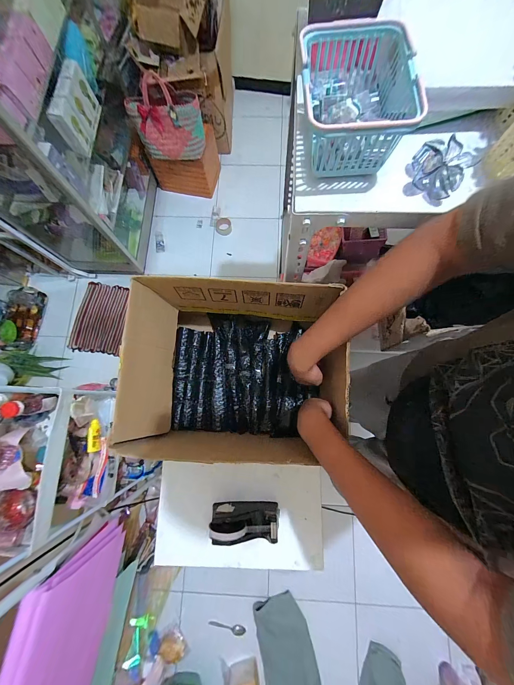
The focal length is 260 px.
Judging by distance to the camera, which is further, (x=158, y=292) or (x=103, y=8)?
(x=103, y=8)

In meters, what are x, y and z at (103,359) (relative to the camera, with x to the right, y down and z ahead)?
(-0.838, 0.091, 1.405)

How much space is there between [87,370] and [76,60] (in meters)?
1.276

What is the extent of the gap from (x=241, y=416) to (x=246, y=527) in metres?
0.233

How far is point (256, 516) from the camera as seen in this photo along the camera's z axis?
0.581 metres

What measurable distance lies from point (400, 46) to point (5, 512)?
3.429 ft

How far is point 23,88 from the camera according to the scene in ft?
2.293

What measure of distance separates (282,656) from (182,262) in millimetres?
1962

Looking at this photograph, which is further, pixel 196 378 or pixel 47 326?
pixel 47 326

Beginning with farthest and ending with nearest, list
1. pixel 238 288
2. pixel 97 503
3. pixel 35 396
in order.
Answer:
pixel 97 503, pixel 35 396, pixel 238 288

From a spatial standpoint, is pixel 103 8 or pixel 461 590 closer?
pixel 461 590

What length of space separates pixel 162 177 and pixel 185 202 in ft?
0.543

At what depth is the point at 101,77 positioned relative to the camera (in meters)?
1.074

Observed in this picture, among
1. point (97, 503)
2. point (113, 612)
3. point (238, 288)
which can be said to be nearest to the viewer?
point (238, 288)

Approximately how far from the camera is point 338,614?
1.136 m

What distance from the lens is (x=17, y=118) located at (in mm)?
687

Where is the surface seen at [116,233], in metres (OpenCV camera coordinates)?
(-0.696, -0.540, 1.274)

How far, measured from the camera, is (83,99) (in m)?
0.914

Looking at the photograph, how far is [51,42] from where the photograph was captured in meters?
0.785

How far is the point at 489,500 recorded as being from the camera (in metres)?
0.302

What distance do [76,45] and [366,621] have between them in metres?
2.510

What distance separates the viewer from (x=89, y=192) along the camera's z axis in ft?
3.374

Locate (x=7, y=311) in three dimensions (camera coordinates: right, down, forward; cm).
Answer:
(-137.5, -17.0, 141.4)
